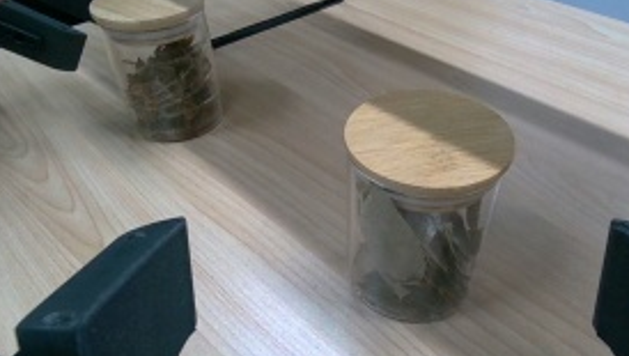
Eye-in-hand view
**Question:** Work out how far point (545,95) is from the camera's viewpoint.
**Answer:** It's 14.8 inches away.

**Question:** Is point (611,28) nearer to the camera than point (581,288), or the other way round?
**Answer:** Point (581,288) is nearer the lens.

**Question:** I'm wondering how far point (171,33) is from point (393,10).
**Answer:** I'd say 11.0 inches.

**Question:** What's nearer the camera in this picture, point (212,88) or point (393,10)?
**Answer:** Point (212,88) is in front.

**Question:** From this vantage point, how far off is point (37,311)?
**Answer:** About 2.6 inches.

